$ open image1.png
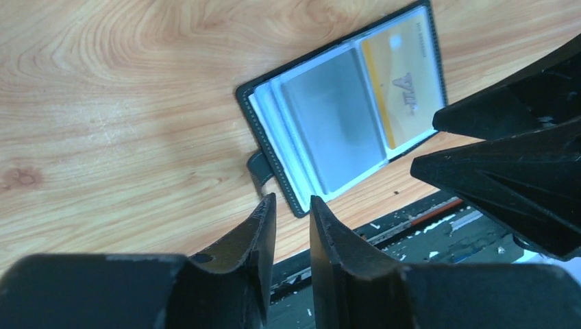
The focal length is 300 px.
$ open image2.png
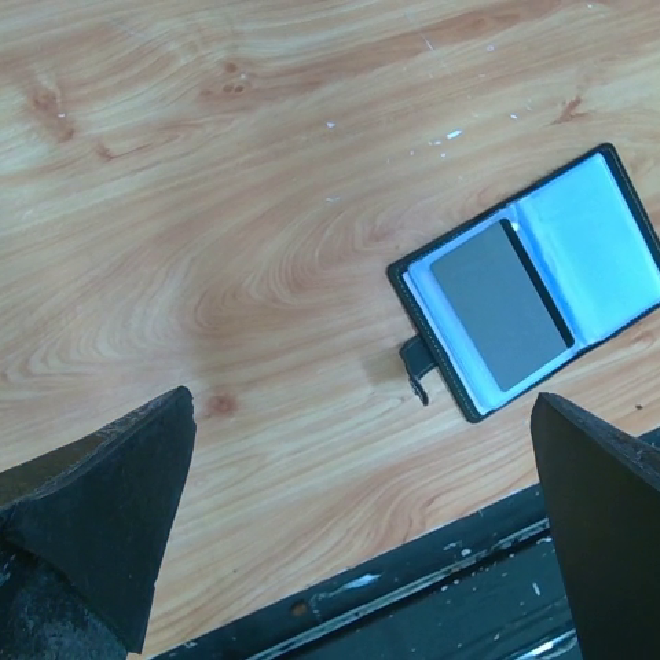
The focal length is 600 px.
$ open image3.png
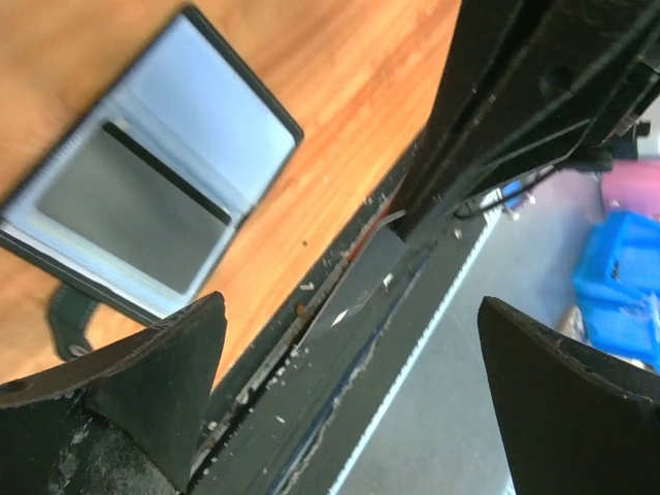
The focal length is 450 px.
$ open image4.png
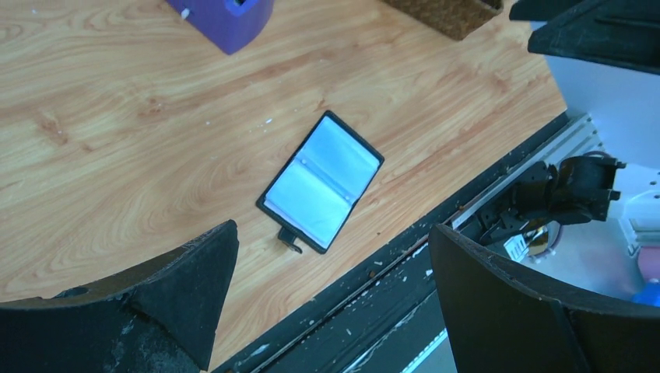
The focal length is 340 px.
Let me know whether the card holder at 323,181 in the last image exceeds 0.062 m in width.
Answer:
Yes
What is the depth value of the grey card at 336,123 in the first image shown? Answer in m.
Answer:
Approx. 0.202 m
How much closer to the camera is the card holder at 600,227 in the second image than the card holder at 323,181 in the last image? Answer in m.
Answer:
0.070 m
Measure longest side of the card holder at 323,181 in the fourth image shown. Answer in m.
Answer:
Approx. 0.169 m
